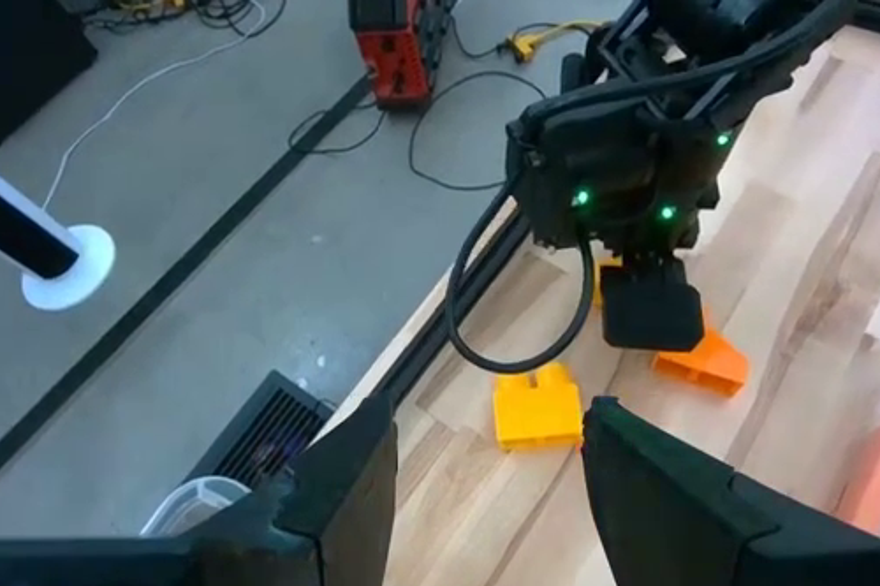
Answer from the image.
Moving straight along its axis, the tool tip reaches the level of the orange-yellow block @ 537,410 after 11.0 inches.
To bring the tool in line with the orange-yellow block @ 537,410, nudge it right.
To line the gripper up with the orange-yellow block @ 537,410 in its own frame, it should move 2.4 inches right and 5.9 inches down.
